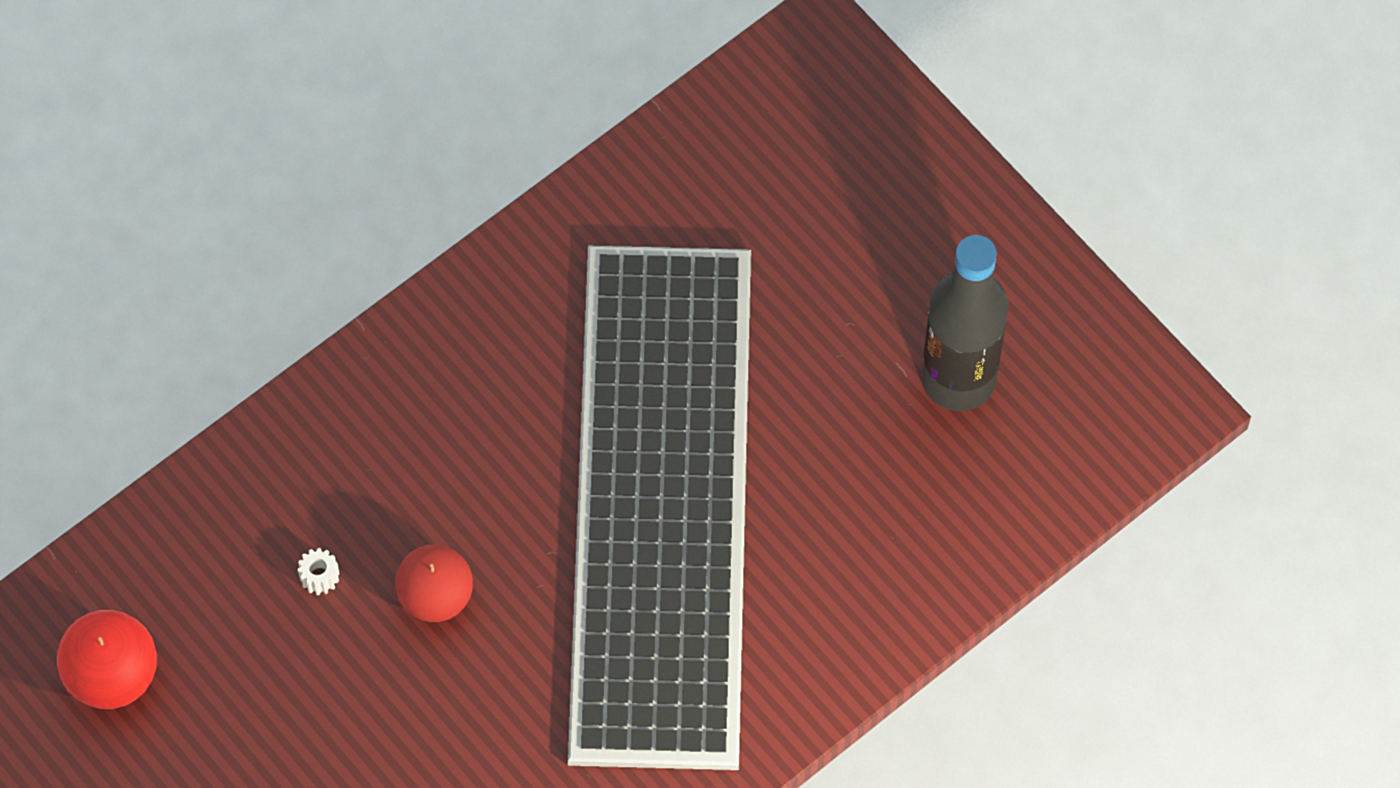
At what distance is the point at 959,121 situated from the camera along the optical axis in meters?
3.774

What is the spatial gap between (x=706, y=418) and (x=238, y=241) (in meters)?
0.878

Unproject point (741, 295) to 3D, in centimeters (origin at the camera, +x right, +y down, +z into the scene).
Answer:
(3.3, -7.8, 369.6)

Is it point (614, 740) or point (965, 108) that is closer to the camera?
point (614, 740)

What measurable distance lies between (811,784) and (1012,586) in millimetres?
619

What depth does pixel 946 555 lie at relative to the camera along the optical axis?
11.891 feet

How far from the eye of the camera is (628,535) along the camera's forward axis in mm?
3611

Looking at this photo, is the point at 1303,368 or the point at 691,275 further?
the point at 1303,368

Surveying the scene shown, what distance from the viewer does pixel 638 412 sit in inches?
143.92

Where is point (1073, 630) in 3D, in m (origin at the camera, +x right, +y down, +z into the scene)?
(0.341, 0.216, 4.242)

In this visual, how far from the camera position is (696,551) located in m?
3.606

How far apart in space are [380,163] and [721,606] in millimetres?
975

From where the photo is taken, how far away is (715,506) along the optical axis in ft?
11.881

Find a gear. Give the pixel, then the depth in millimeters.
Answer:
(316, 563), 3608 millimeters

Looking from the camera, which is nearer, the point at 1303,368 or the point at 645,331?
the point at 645,331

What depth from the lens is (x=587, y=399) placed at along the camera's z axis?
3660mm

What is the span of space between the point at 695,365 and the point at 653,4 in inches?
35.29

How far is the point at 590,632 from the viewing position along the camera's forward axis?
358.3cm
